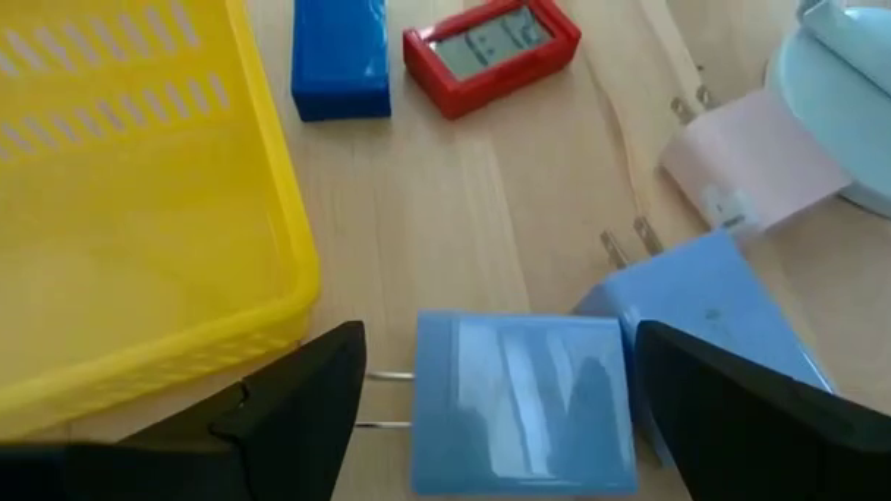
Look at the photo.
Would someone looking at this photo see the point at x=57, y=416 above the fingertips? No.
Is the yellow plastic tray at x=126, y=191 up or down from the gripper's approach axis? It's up.
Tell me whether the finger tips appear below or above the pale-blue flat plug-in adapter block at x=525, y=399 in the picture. The finger tips appear above the pale-blue flat plug-in adapter block at x=525, y=399 in the picture.
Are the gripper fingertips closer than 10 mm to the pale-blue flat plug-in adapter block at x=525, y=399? no
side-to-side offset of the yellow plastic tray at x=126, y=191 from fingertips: It's 128 mm to the left.
